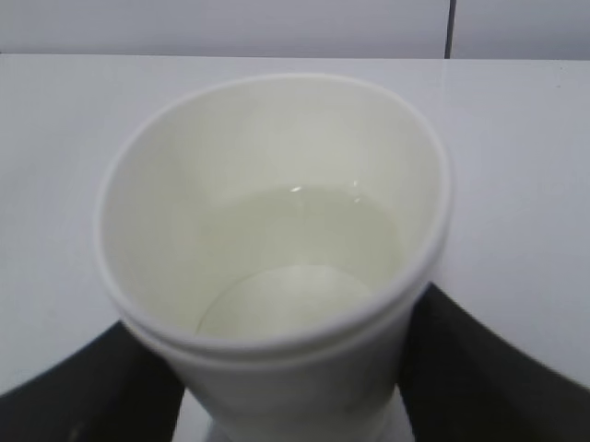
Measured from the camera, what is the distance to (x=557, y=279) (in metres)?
0.164

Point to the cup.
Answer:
[276,230]

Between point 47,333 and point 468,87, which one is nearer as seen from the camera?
point 47,333

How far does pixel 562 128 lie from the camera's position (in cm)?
23.2

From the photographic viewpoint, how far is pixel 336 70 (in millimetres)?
314

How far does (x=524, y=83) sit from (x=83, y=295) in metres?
0.262

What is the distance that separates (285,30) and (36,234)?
0.740 feet

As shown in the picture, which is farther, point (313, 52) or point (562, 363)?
point (313, 52)

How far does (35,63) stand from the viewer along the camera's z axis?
39.1 centimetres

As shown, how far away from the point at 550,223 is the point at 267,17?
0.249 metres

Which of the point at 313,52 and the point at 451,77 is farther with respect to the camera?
the point at 313,52

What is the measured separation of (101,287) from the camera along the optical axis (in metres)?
0.187

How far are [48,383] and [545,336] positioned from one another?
14.2cm

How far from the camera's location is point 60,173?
0.256 metres

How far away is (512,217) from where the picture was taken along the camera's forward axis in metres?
0.190

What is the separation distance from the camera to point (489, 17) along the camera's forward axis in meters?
0.303

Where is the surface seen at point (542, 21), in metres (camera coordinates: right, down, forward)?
(0.160, -0.119, 0.297)

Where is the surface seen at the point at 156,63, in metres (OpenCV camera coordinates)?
(-0.111, -0.112, 0.360)
